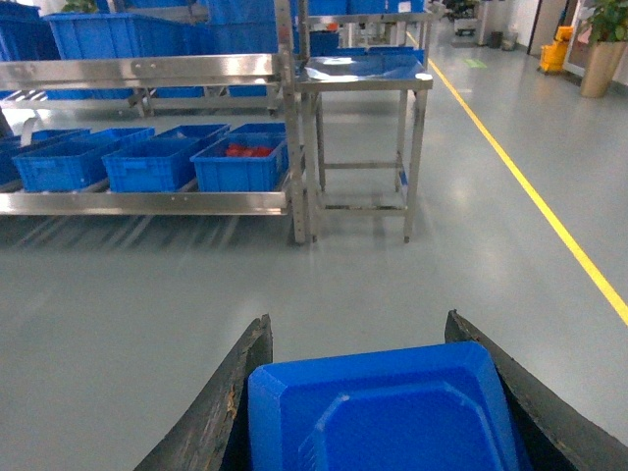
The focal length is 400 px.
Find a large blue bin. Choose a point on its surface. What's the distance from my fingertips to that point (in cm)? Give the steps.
Where the fingertips would meet: pixel (358, 335), depth ≈ 10.0 cm
Large blue bin: pixel (444, 387), depth ≈ 6.6 cm
Ahead = object depth − fingertip depth = 6.6 − 10.0 = -3.4 cm
Right of the fingertips ≈ 1.1 cm
Down from the fingertips ≈ 0.1 cm
Total distance = √(ahead² + right² + down²) = √((-3.4)² + 1.1² + 0.1²) = 3.6 cm
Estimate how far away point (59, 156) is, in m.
1.784
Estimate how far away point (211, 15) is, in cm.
176.8
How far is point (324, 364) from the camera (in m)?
0.069
